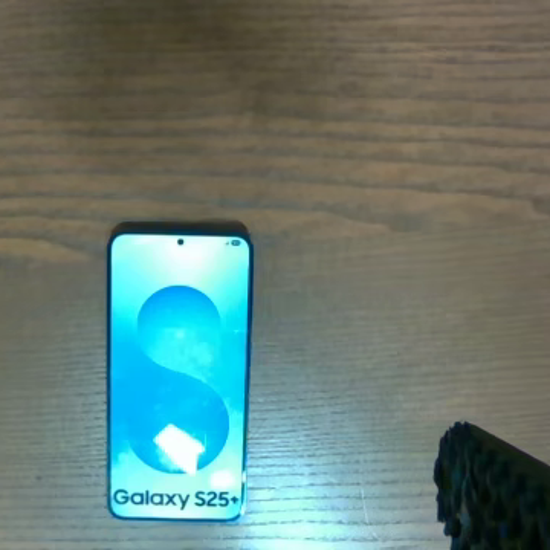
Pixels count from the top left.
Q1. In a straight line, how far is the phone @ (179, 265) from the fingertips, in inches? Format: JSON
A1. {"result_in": 6.5}

